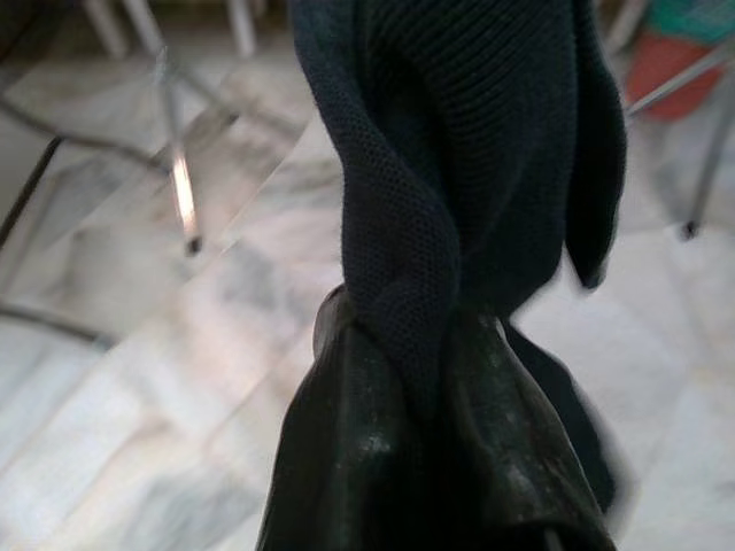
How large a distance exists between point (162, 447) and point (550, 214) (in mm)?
799

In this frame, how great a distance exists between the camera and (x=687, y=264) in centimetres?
90.9

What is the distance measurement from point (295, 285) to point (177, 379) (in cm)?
26.4

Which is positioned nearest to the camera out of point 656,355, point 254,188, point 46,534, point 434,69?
point 434,69

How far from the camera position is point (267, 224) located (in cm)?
96.7

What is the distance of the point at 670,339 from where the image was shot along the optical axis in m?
0.84

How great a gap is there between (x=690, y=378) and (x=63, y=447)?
1.07 metres

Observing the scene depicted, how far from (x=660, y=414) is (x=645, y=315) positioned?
179mm

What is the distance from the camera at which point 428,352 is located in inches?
2.42

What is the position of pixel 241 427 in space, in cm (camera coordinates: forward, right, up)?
(75.4, -21.1, -24.8)

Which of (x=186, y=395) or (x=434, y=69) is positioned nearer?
(x=434, y=69)

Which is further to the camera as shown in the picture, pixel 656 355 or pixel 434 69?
pixel 656 355

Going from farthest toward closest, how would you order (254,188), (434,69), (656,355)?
(254,188)
(656,355)
(434,69)

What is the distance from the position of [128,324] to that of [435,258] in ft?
2.99

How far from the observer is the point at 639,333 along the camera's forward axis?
2.764 ft

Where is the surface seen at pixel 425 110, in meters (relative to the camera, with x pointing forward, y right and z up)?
(0.066, 0.008, 0.024)

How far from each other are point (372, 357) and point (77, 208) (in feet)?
3.75

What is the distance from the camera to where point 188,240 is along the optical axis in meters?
0.91

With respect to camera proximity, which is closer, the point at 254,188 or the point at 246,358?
the point at 246,358

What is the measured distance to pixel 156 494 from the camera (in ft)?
2.32

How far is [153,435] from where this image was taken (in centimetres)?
75.2

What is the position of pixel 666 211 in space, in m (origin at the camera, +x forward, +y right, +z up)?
(0.979, 0.626, 0.135)

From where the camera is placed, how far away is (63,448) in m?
0.75
